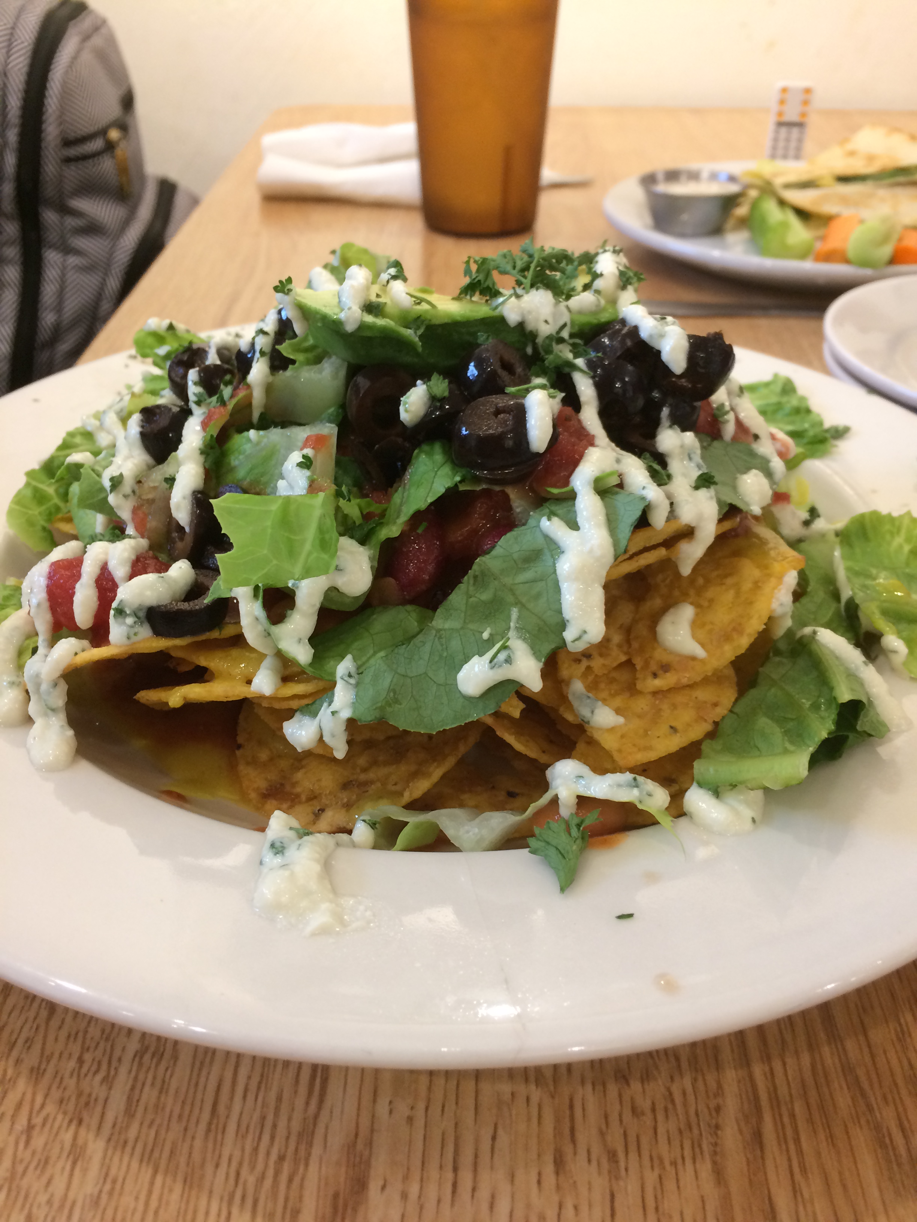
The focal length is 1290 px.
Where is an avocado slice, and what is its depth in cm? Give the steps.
Location: (426, 335)
Endpoints: (311, 330), (607, 325)
Size in pixels = √((607 - 311)² + (330 - 325)²) = 296 px
Real size ≈ 8.1 cm
Distance = focal length · real size / size in pixels = 1290 · 8.1 / 296 = 35.3 cm
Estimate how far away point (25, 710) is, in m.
0.329
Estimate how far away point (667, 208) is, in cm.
67.6
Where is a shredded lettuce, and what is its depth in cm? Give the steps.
Location: (480, 612)
Endpoints: (360, 720), (629, 493)
Size in pixels = √((629 - 360)² + (720 - 493)²) = 352 px
Real size ≈ 8.8 cm
Distance = focal length · real size / size in pixels = 1290 · 8.8 / 352 = 32.3 cm
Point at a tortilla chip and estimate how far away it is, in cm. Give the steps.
Location: (346, 776)
Endpoints: (239, 776), (476, 739)
Size in pixels = √((476 - 239)² + (776 - 739)²) = 240 px
Real size ≈ 6.4 cm
Distance = focal length · real size / size in pixels = 1290 · 6.4 / 240 = 34.4 cm
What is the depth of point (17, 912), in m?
0.274
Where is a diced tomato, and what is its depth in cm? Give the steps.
Location: (103, 586)
Endpoints: (50, 606), (164, 562)
Size in pixels = √((164 - 50)² + (606 - 562)²) = 122 px
Real size ≈ 3.3 cm
Distance = focal length · real size / size in pixels = 1290 · 3.3 / 122 = 34.9 cm
